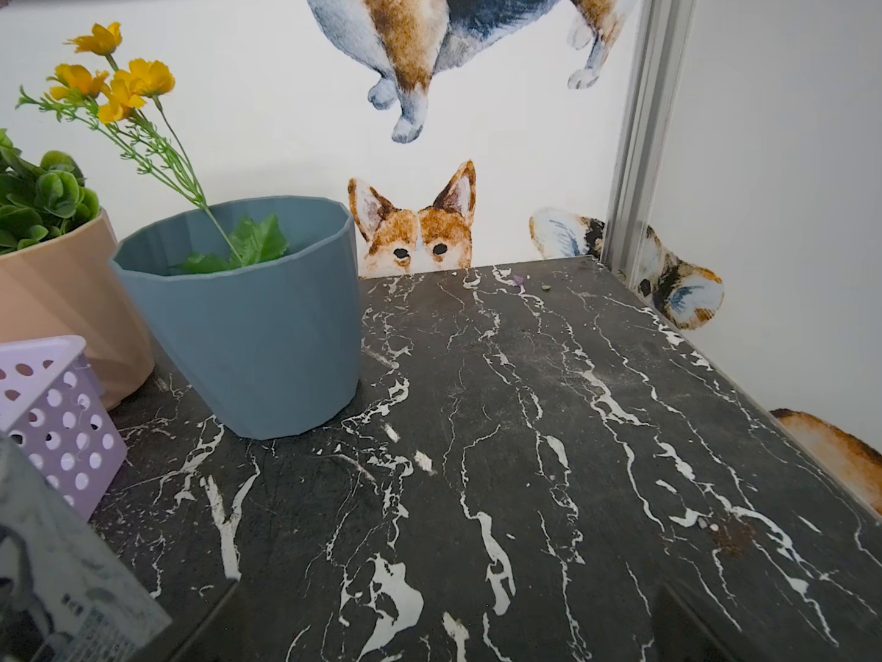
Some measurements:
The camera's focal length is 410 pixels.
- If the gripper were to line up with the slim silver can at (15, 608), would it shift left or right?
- left
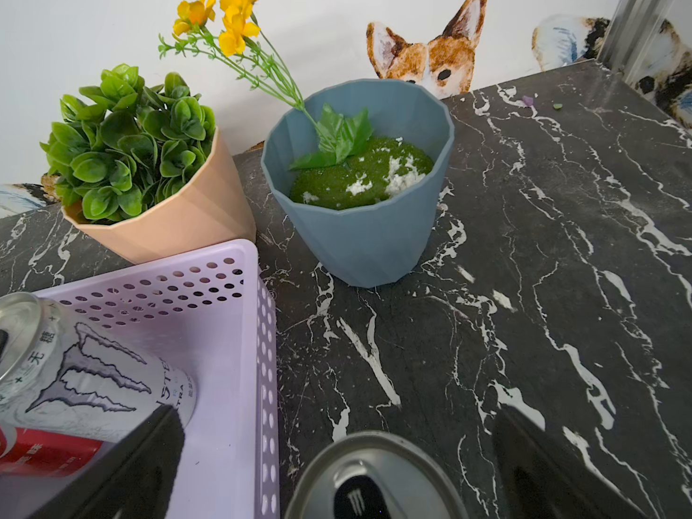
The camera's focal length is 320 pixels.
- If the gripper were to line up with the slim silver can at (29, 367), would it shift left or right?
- left
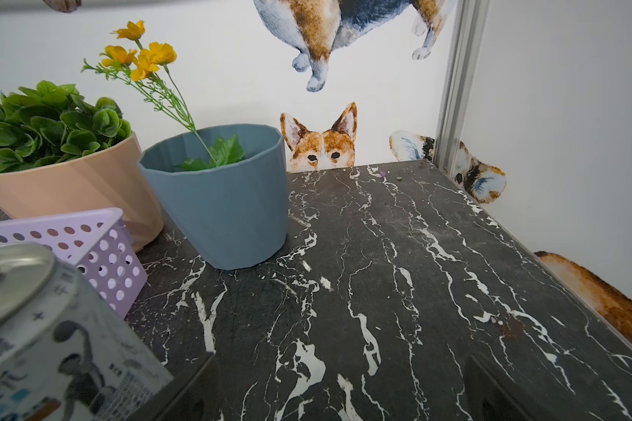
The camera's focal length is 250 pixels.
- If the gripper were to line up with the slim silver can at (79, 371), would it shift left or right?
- left
